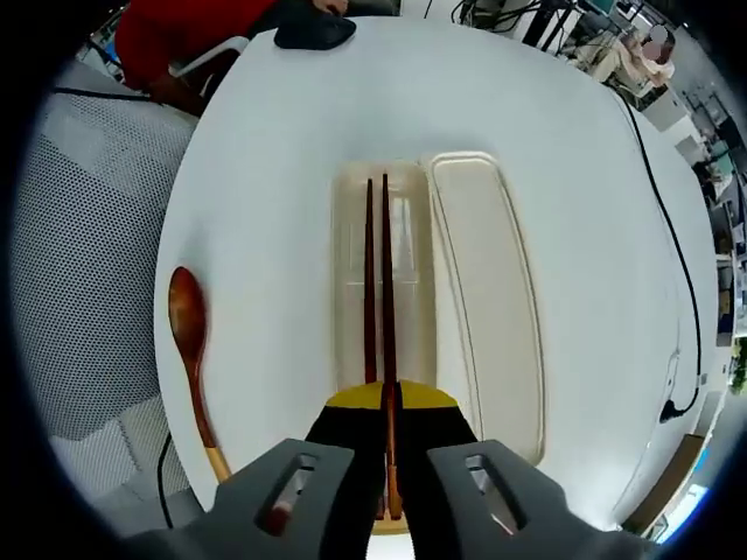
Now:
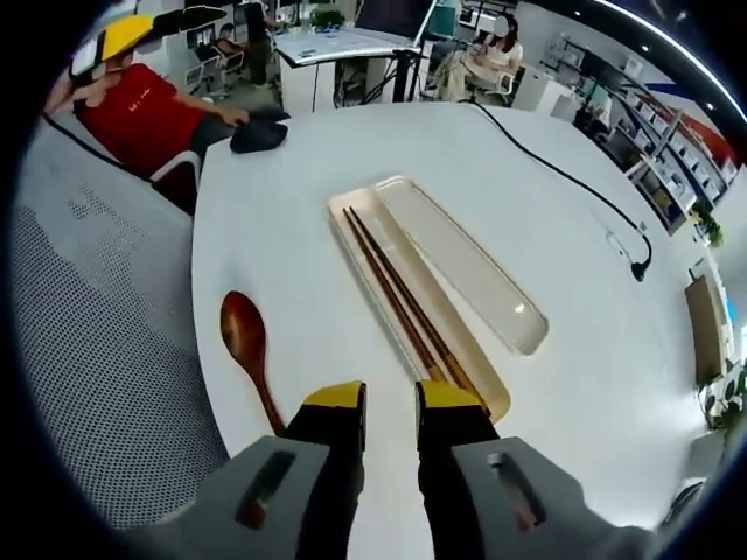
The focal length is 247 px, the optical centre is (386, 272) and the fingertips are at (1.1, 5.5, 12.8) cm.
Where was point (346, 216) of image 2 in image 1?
[368, 192]
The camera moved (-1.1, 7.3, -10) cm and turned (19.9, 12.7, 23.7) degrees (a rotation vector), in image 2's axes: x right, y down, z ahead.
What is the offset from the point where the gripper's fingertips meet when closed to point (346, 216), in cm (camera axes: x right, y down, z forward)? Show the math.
In image 1: (368, 192)
Lens distortion: small
Without the rotation = (368, 192) rotated by (-19.9, -12.7, -23.7) degrees = (300, 302)
Parallax in y = 302 - 216 = 86 px
Pixels from centre = 302 - 272 = 30 px
Depth = (focal length * move down - pixels from centre * move ahead) / parallax = (247 * 7.3 - 30 * (-10)) / 86 = (1803.1 - (-300)) / 86 = 2103.1 / 86 = 24.5 cm
Right of the camera ≈ -4.1 cm
Down from the camera ≈ -5.7 cm
Offset = (right, down, depth) - fingertips = (-4.1, -5.7, 24.5) - (1.1, 5.5, 12.8) = (-5.2, -11.2, 11.7) cm
If I closed now, would that point be between the fingertips? no
